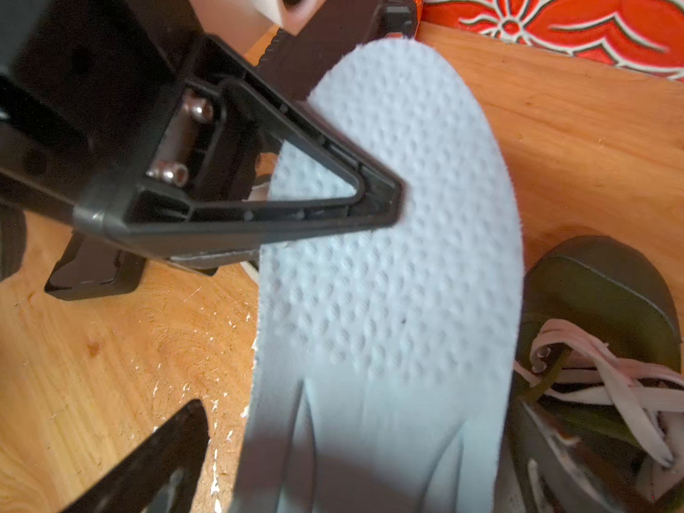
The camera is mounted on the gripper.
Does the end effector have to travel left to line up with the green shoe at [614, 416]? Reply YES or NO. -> NO
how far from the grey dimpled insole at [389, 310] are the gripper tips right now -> 0.032 meters
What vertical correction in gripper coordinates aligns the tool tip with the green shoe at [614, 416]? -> down 0.048 meters
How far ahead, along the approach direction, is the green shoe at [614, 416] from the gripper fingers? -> 0.035 meters
